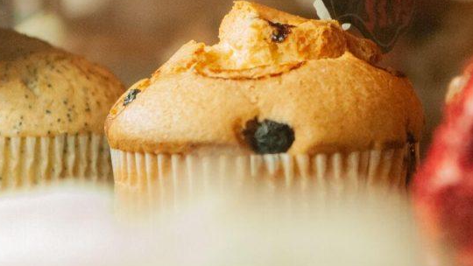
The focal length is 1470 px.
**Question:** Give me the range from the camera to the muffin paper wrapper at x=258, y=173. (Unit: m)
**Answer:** Close to 0.379 m.

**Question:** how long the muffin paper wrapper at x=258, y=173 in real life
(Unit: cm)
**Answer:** About 7.9 cm.

